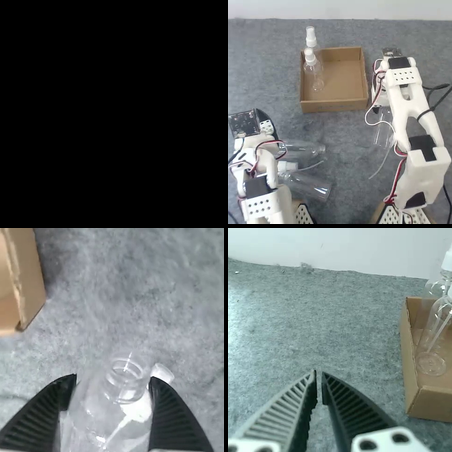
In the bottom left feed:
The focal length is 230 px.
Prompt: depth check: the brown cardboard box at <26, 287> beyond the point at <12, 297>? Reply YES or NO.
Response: NO

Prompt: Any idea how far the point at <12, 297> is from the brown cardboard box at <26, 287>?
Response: 4.9 centimetres

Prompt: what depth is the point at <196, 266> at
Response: 15.2 centimetres

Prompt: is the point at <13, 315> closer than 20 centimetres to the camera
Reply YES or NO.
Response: YES

